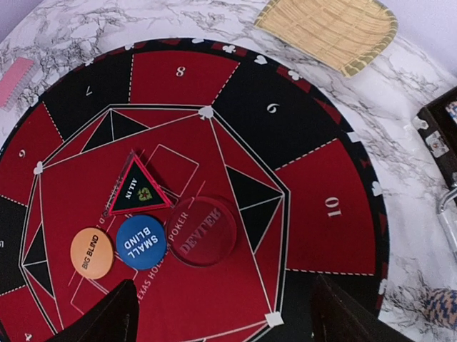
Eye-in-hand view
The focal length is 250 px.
Which side border of the image, right or left, has less space between it and the all-in triangle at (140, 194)?
left
To find the all-in triangle in a copy of this photo rotated 180 degrees, should you look on the left or right?
right
Scanning the photo from top to bottom, which of the all-in triangle or the orange disc at (91, 251) would you reach first?
the all-in triangle
If the orange disc at (91, 251) were slid straight up to the top edge of the photo, would it still be in the left half?
yes
A gripper heading camera-right to come level with the blue disc at (140, 239) halts here. Which error is this, overshot or stopped short?
overshot
Is 'go right' good advice for getting the gripper to the orange disc at (91, 251), judging by the camera view?
no
